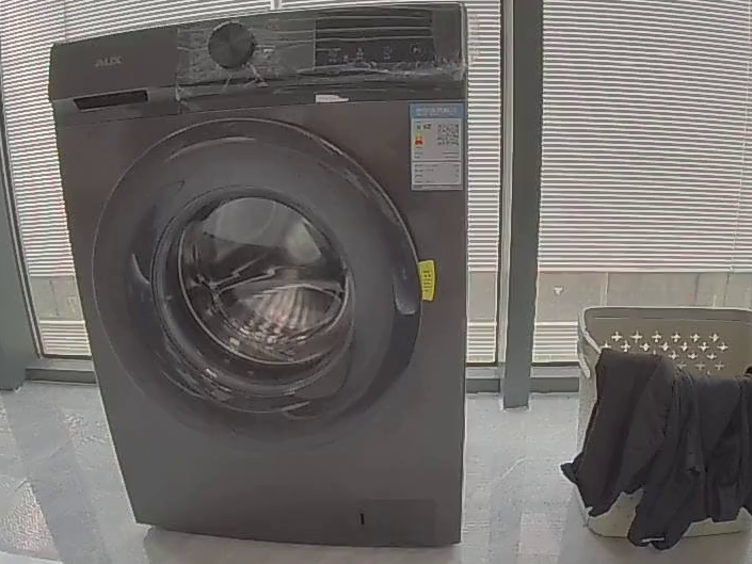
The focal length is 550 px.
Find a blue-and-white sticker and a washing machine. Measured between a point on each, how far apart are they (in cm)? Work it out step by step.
Blue-and-white sticker: at (440, 123), depth: about 66.2 cm
Washing machine: at (261, 179), depth: about 69.9 cm
Gap across the image: about 23.7 cm
Depth gap = 69.9 - 66.2 = 3.7 cm
Straight-line distance = sqrt(gap across the image^2 + depth gap^2) = sqrt(23.7^2 + 3.7^2) = 24.0 cm
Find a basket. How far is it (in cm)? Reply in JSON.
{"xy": [702, 338], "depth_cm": 98.7}
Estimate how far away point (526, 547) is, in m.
0.88
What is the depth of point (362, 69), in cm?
63.8
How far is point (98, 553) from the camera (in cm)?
84.7
